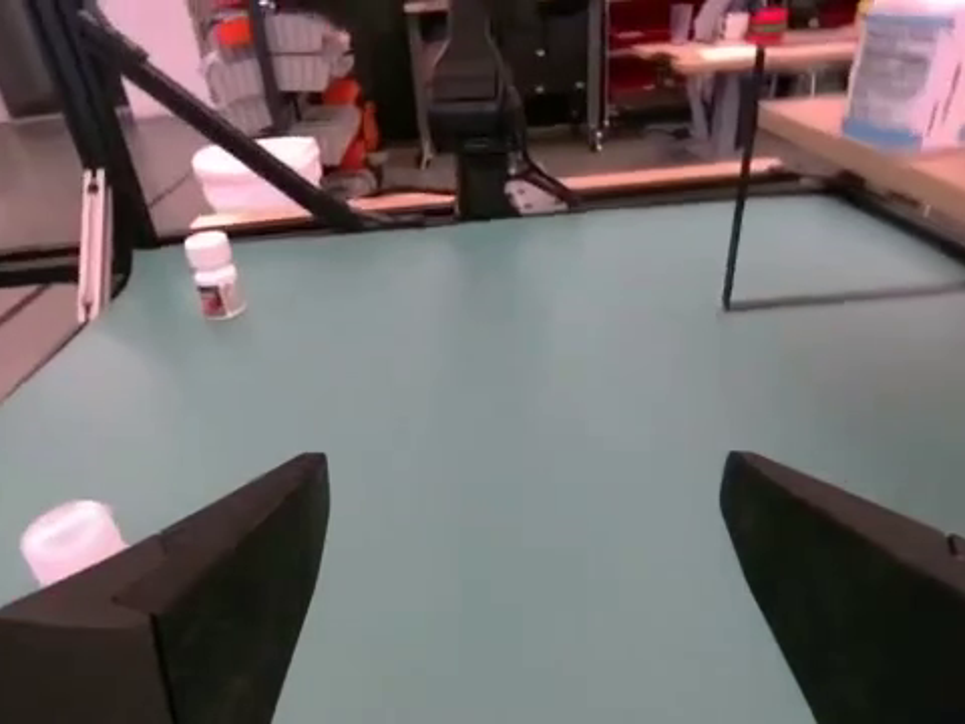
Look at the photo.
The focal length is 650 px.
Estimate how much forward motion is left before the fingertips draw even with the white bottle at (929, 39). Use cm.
20.5 cm

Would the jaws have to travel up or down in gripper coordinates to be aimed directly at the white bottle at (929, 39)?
up

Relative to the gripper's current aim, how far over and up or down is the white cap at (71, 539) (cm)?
left 16.2 cm; down 9.5 cm

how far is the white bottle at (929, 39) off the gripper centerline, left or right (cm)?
right 18.5 cm

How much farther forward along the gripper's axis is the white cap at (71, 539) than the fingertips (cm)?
11.3 cm

